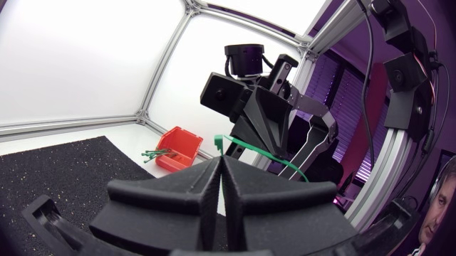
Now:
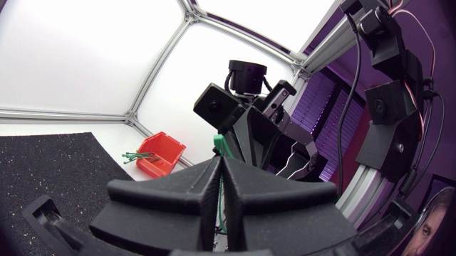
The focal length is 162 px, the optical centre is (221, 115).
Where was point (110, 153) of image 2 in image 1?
[128, 154]
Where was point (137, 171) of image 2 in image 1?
[157, 169]
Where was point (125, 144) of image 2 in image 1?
[138, 143]
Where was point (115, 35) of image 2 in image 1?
[118, 35]
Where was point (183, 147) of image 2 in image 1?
[200, 139]
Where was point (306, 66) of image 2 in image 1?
[312, 47]
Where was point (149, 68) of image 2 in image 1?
[155, 65]
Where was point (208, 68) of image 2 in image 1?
[213, 60]
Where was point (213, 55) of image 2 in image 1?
[219, 44]
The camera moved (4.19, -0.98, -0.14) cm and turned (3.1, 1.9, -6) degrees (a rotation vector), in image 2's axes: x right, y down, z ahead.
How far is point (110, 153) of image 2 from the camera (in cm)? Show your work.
In image 1: (128, 154)
Lens distortion: too large to triangulate
Estimated depth ≈ 50.9 cm
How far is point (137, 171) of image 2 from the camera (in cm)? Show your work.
In image 1: (157, 169)
Lens distortion: too large to triangulate
Estimated depth ≈ 53.0 cm
